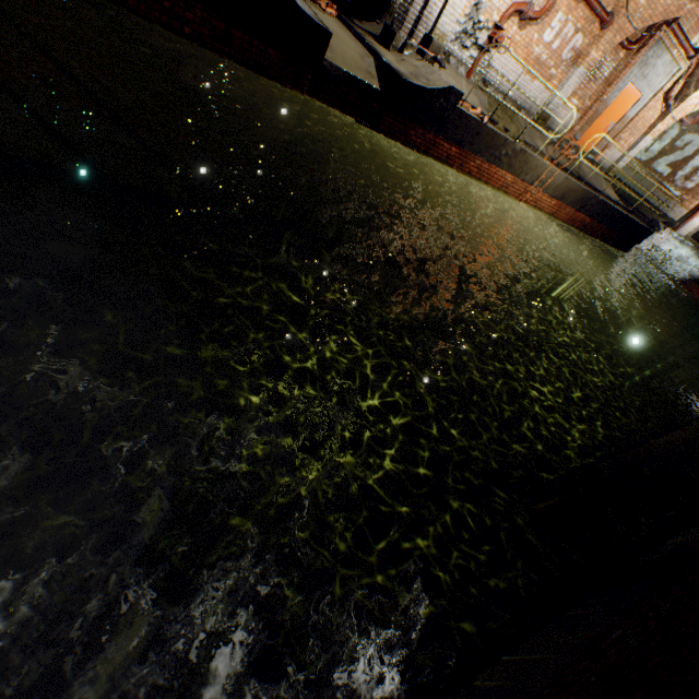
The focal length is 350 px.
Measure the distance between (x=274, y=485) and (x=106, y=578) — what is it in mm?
2528

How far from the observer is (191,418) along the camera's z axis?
6.07 metres

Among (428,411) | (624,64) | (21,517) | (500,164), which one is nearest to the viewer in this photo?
(21,517)

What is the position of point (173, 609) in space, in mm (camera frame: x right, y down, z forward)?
(-2194, 3240, 4348)

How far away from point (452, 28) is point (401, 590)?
12.6 meters

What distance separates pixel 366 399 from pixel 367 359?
125cm

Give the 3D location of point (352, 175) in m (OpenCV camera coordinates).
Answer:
(0.07, -4.48, 8.98)

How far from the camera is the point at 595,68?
10898 mm

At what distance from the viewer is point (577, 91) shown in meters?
11.3

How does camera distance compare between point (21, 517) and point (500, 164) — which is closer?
point (21, 517)

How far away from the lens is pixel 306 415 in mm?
7441

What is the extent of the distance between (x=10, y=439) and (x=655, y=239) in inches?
1033

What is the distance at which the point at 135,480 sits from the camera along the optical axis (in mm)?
5258

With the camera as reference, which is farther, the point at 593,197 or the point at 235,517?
the point at 593,197

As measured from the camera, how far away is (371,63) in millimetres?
8008

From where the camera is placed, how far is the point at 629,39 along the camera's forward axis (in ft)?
34.5

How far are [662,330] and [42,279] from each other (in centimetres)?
2504

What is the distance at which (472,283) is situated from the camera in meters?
13.9

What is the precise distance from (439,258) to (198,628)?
38.4 feet

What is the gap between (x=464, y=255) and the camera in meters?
12.7

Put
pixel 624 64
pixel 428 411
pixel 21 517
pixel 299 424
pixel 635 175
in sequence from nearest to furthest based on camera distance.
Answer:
pixel 21 517, pixel 299 424, pixel 428 411, pixel 624 64, pixel 635 175

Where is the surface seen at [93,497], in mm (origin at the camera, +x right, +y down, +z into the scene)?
(-3592, 2076, 4902)
